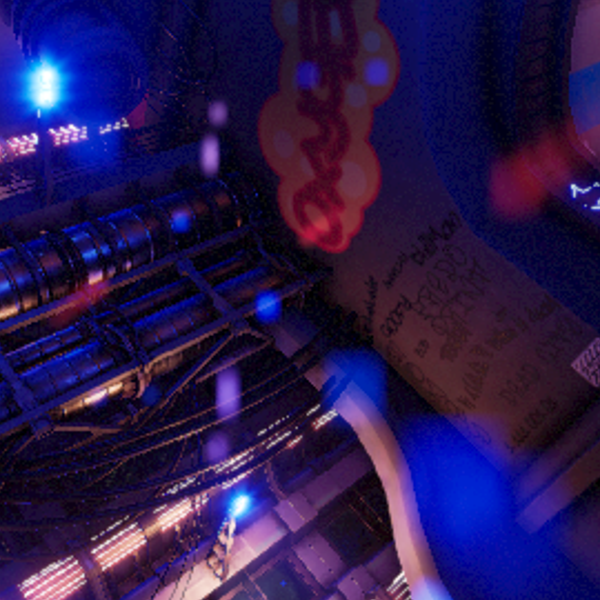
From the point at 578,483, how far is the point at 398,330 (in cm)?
500

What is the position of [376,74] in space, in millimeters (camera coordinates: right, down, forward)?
(1563, -4856, 15232)

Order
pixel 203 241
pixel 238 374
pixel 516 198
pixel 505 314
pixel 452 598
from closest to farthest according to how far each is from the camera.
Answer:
pixel 452 598 < pixel 505 314 < pixel 516 198 < pixel 203 241 < pixel 238 374

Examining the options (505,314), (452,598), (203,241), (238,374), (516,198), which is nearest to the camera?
(452,598)

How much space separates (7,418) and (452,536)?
30.6ft

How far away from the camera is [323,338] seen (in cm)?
1779

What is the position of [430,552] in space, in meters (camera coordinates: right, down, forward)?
(2.47, 4.95, 14.84)

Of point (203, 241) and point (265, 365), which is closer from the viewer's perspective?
point (203, 241)

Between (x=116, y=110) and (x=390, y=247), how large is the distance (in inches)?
308

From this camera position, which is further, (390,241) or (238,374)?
(238,374)

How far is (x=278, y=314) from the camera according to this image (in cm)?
1808

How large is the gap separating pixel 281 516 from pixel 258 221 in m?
7.48

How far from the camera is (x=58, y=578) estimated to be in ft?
48.6

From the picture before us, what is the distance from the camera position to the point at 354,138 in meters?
16.3

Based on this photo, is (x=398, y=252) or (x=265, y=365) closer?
(x=398, y=252)

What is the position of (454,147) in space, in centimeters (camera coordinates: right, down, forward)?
(321, -330, 1554)

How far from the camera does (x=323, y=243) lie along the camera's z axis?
1829cm

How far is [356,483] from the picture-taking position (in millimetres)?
19480

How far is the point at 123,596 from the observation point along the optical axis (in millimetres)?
15964

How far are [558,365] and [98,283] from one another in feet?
32.1

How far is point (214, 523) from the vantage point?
58.2 feet

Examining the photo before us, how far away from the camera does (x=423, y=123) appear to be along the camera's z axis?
48.9 ft

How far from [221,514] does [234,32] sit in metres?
12.1
